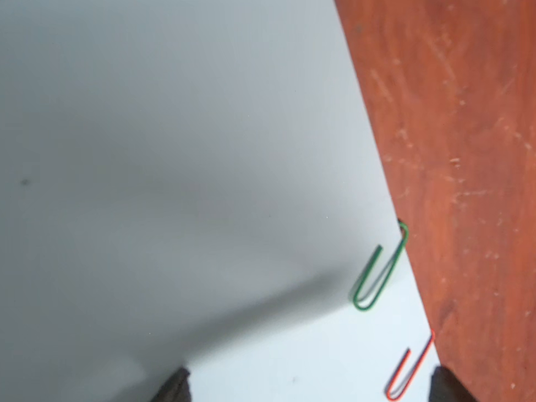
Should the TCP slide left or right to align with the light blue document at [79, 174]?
Left.
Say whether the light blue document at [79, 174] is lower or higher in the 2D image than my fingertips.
Higher.
